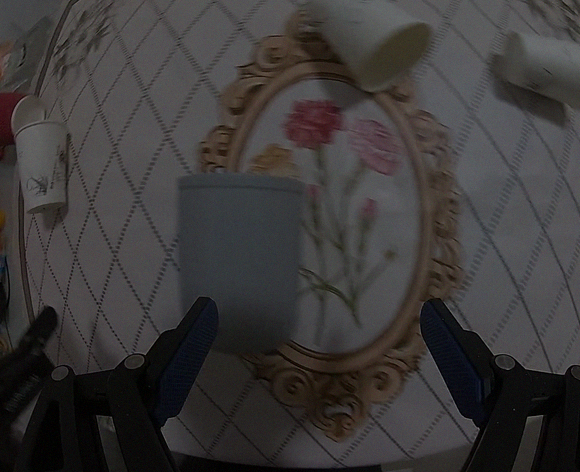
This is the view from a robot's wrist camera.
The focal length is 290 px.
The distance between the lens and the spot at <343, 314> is 0.219 m.
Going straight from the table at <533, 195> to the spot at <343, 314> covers 0.201 m.
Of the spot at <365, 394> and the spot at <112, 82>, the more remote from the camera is the spot at <112, 82>.
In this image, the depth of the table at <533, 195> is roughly 0.191 m.
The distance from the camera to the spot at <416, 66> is 0.205 m.
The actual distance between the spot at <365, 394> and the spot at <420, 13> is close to 0.357 m.
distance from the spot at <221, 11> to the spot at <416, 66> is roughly 0.203 m
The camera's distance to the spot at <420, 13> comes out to 0.201 m.
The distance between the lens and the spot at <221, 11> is 0.230 m.
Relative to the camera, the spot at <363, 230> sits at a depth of 0.215 m.
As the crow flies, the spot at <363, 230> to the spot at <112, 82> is 0.308 m.
